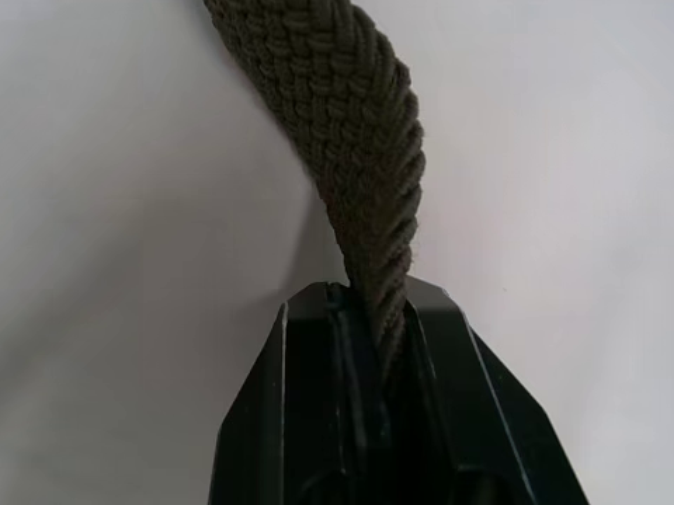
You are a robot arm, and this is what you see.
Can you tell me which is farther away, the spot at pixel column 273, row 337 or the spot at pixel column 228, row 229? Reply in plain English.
Measured from the camera, the farther of the spot at pixel column 273, row 337 and the spot at pixel column 228, row 229 is the spot at pixel column 228, row 229.
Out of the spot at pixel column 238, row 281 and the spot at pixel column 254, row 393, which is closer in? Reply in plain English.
Out of the spot at pixel column 238, row 281 and the spot at pixel column 254, row 393, closest to the camera is the spot at pixel column 254, row 393.
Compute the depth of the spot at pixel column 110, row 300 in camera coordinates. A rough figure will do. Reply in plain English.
Relative to the camera, the spot at pixel column 110, row 300 sits at a depth of 10 cm.
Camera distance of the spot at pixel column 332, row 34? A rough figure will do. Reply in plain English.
The spot at pixel column 332, row 34 lies at roughly 8 cm from the camera.
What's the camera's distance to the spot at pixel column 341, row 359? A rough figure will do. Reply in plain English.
As far as I can tell, the spot at pixel column 341, row 359 is 7 cm from the camera.
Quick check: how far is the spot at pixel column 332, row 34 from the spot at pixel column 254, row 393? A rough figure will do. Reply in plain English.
The segment joining the spot at pixel column 332, row 34 and the spot at pixel column 254, row 393 has a length of 5 cm.
